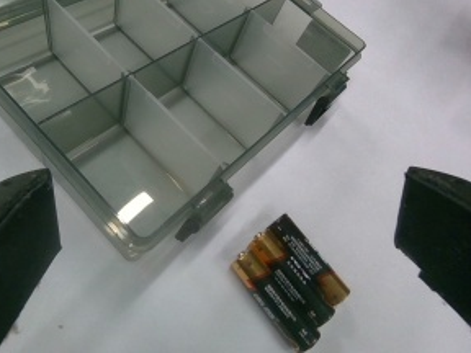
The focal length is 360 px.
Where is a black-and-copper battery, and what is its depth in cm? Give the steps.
Pixel: (283, 227)
Edge pixels: (277, 222), (341, 300)
Size in the image = sqrt((341 - 277)^2 + (300 - 222)^2) = 101 px
Actual size: about 4.7 cm
Distance = focal length * actual size / size in the image = 360 * 4.7 / 101 = 16.8 cm
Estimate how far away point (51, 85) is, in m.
0.199
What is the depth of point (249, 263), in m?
0.167
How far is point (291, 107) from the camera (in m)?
0.233
